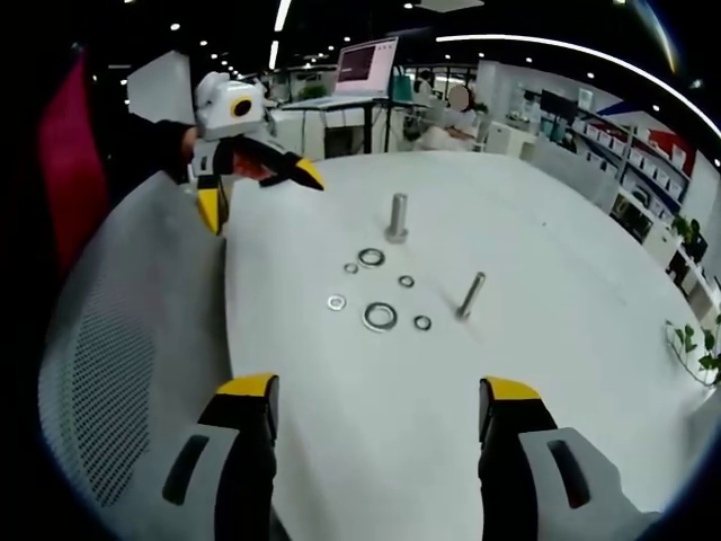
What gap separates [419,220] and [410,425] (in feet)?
1.005

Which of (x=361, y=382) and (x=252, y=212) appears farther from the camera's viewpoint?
(x=252, y=212)

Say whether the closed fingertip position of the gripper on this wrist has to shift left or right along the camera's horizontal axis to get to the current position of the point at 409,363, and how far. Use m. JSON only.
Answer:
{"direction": "right", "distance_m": 0.033}

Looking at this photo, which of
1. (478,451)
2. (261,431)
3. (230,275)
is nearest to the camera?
(261,431)

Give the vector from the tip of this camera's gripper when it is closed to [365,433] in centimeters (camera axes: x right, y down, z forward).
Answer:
(-0.6, 6.0, 3.1)

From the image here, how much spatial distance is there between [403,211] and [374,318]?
149 mm

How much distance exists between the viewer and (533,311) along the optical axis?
24.4 cm

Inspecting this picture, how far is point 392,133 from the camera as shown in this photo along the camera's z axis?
2228 mm

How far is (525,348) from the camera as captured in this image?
20.8 centimetres

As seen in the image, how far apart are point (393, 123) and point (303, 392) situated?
8.540ft

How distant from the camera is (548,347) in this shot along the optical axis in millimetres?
206

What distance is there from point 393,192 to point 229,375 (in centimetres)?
41.7

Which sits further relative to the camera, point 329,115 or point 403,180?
point 329,115

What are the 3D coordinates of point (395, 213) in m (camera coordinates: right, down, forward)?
(0.036, -0.082, 0.306)

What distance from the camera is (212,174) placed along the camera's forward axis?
195 millimetres

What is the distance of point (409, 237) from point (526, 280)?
18.3 cm

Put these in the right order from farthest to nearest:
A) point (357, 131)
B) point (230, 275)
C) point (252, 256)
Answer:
point (357, 131) → point (252, 256) → point (230, 275)

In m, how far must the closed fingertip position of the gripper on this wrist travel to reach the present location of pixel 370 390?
0.068

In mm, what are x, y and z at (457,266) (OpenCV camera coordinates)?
(117, -12, 299)

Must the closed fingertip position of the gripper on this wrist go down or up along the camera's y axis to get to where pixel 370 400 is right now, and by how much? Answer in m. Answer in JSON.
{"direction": "down", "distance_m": 0.041}

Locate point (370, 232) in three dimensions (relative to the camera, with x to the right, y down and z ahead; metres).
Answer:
(0.002, -0.063, 0.347)

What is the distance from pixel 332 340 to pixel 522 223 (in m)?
0.423

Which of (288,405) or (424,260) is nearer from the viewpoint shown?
(288,405)

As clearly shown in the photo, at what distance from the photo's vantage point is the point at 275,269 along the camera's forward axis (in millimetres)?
287

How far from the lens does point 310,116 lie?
64.75 inches

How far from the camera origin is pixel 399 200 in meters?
0.292

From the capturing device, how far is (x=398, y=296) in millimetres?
260
